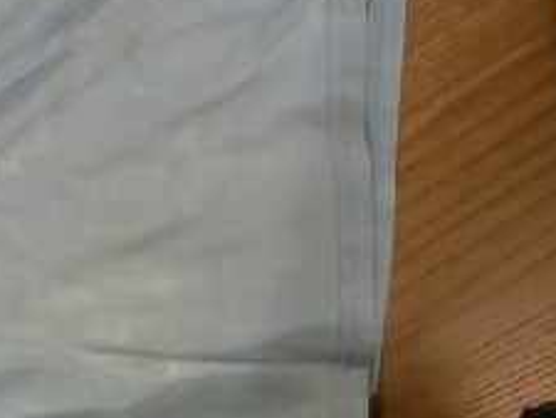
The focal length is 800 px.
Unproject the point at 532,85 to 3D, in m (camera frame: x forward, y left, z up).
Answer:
(0.352, -0.103, 0.052)

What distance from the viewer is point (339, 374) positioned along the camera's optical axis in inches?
15.18

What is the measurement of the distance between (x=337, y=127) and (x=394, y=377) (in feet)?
0.386

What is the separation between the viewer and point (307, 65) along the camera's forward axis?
0.355m

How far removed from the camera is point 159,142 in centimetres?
36.8

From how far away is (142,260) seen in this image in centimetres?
38.2

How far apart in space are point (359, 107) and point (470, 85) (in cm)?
4.6

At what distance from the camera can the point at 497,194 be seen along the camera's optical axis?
36.4 cm

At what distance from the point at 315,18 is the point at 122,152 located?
0.350ft

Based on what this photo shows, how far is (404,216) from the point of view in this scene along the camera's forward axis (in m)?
0.369

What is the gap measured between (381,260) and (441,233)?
0.028m

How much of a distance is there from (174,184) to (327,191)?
70 mm

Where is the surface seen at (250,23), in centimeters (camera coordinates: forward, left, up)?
(35.3, 1.2, 8.2)

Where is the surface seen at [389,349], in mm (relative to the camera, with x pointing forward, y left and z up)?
(383, -48, -63)

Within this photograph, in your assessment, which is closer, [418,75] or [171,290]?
[418,75]

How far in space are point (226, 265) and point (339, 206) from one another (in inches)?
2.33

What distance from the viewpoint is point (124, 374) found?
1.292 ft

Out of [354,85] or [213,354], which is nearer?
[354,85]

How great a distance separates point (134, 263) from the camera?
15.06 inches

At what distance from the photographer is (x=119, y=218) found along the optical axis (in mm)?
378
